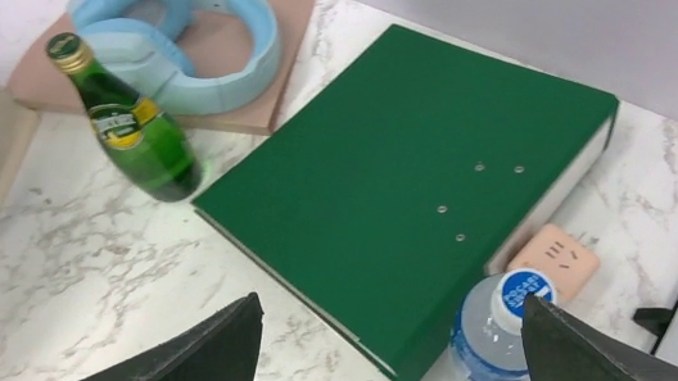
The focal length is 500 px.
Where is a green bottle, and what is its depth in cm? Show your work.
Position in the image: (140, 137)
Edges: (48, 45), (193, 190)
Size in pixels = √((193 - 48)² + (190 - 45)²) = 205 px
Actual size ≈ 18.2 cm
Distance = focal length × actual size / size in pixels = 500 × 18.2 / 205 = 44.4 cm
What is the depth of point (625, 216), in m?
0.486
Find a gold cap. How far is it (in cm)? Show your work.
Position in the image: (67, 49)
Edges: (56, 65), (81, 39)
Size in pixels = √((81 - 56)² + (65 - 39)²) = 36 px
Actual size ≈ 2.6 cm
Distance = focal length × actual size / size in pixels = 500 × 2.6 / 36 = 36.1 cm
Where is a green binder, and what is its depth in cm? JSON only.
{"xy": [441, 150], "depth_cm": 46.3}
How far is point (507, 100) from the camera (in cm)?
47.7
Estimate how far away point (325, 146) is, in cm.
50.5
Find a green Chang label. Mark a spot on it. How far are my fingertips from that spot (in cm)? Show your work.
Where the fingertips would meet: pixel (390, 312), depth ≈ 14.9 cm
Green Chang label: pixel (114, 125), depth ≈ 40.8 cm
Forward = object depth - fingertip depth = 40.8 - 14.9 = 25.9 cm
Right of the fingertips ≈ -22.9 cm
Down from the fingertips ≈ -11.7 cm
Straight-line distance = √(forward² + right² + down²) = √(25.9² + (-22.9)² + (-11.7)²) = 36.5 cm
